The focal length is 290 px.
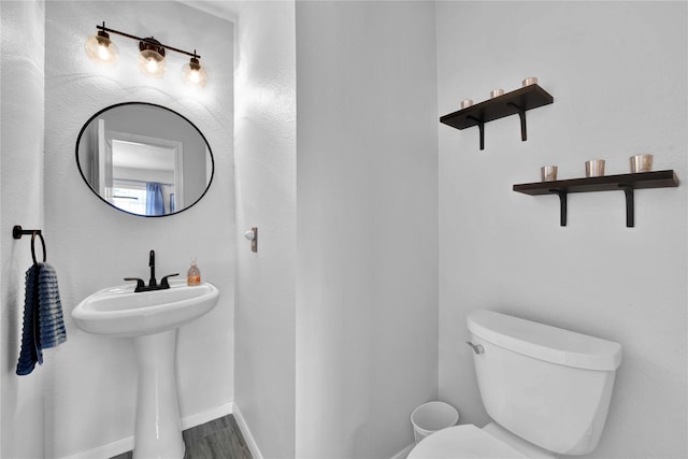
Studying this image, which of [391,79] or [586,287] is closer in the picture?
[586,287]

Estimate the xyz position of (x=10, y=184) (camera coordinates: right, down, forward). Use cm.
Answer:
(-113, -15, 98)

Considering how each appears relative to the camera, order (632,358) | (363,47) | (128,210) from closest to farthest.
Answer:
(632,358)
(363,47)
(128,210)

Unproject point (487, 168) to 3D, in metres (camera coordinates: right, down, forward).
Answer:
(0.64, -0.27, 1.29)

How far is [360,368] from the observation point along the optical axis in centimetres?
117

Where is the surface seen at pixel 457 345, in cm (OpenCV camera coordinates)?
(56, 57, 142)

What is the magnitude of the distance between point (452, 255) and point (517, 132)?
609mm

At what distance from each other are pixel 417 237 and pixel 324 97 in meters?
0.75

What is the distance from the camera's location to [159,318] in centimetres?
113

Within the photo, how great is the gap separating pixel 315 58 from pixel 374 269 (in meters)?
0.84

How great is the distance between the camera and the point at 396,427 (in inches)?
51.1

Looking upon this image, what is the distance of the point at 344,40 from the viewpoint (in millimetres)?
1131

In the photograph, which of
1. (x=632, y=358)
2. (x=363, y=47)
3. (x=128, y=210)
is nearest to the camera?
(x=632, y=358)

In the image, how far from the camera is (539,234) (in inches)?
44.8

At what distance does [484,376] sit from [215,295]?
1.15 metres

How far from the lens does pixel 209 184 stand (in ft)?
5.44

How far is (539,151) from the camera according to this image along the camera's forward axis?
1137mm

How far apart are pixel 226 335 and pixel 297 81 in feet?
4.83

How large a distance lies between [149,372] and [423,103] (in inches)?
71.5

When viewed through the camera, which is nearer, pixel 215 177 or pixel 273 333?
pixel 273 333

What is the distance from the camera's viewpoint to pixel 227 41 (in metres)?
1.74

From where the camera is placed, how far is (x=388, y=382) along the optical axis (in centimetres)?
127

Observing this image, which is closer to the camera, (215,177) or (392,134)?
(392,134)
